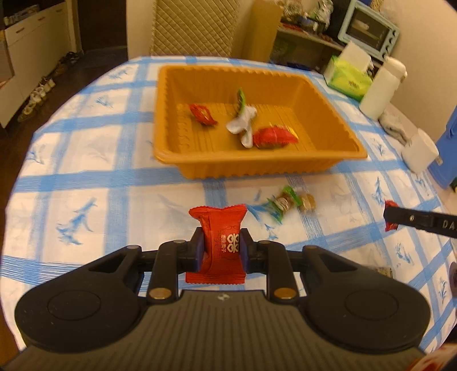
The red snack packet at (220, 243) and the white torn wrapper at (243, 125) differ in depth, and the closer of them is the red snack packet.
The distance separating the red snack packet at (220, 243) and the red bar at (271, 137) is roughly 16.8 cm.
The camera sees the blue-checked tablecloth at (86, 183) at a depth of 22.9 cm.
